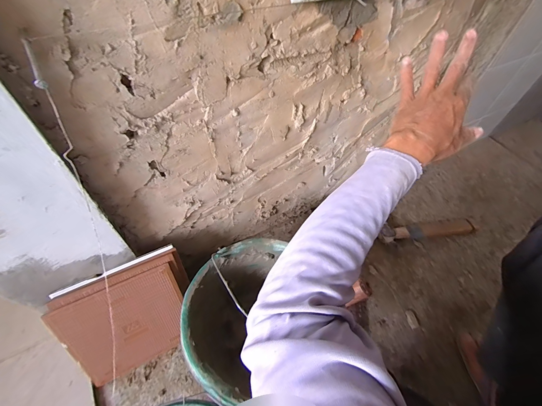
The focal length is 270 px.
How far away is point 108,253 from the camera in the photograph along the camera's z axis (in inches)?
17.14

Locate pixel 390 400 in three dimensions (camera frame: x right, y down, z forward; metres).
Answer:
(0.076, 0.126, 0.172)

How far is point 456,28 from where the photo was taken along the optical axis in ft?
1.659

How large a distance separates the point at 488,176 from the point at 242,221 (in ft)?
2.927

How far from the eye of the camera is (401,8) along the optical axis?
41.5cm

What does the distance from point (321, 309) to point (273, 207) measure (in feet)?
1.535

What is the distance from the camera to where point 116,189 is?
396 millimetres

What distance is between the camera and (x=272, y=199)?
25.48 inches

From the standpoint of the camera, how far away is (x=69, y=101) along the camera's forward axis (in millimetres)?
286

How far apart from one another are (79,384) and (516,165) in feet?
4.709

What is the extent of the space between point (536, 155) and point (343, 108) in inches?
41.81

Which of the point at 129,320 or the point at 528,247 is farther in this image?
the point at 129,320

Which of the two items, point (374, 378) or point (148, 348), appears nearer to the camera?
point (374, 378)

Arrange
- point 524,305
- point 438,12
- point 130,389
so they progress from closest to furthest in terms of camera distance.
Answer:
point 524,305
point 438,12
point 130,389

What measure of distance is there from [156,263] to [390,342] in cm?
52.6

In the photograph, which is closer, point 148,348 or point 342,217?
point 342,217

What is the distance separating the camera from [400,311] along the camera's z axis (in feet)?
2.098

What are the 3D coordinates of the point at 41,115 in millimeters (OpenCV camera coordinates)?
(-239, -92, 281)

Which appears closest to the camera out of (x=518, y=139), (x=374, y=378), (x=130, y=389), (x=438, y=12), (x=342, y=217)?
(x=374, y=378)

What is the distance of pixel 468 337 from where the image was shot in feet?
1.943

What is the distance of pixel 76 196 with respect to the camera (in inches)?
13.32

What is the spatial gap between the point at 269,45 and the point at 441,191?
0.793 metres

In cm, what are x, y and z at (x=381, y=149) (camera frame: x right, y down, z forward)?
(12.7, -6.1, 31.0)
